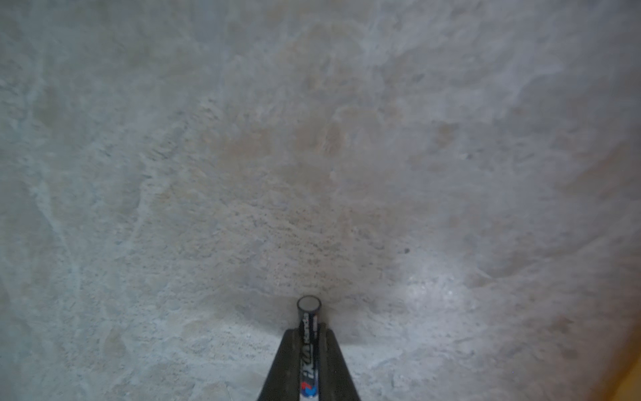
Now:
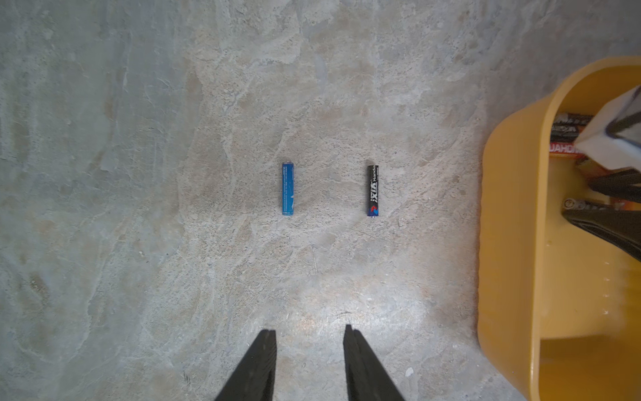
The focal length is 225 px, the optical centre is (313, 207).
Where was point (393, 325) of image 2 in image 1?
out of view
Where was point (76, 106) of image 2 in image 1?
out of view
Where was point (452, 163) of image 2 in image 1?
[548, 301]
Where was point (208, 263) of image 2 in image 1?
[76, 377]
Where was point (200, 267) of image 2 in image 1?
[67, 379]
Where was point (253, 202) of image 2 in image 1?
[114, 312]
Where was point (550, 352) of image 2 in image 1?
out of view
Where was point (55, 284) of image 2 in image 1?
out of view
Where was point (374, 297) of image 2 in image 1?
out of view
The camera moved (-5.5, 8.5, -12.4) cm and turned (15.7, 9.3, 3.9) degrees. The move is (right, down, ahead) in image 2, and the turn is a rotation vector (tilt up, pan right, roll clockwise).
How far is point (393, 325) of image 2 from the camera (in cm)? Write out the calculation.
In image 1: out of view, so can't triangulate
Estimated depth: about 20.8 cm
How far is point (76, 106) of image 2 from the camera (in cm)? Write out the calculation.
In image 1: out of view, so can't triangulate
Estimated depth: about 18.8 cm
